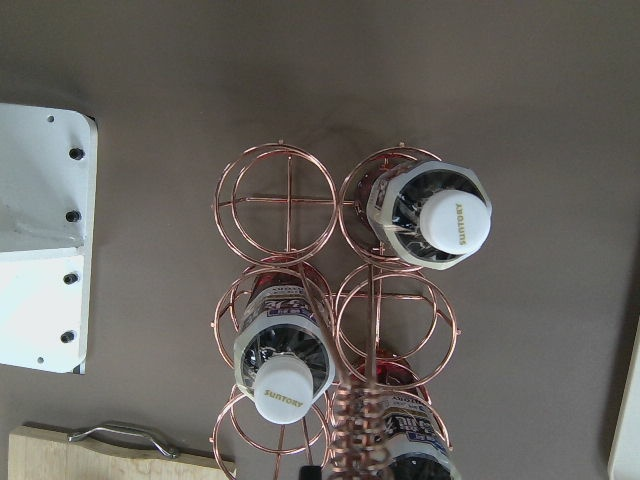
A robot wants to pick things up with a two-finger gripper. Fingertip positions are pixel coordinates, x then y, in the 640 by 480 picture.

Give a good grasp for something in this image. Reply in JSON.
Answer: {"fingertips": [[302, 172], [322, 147]]}

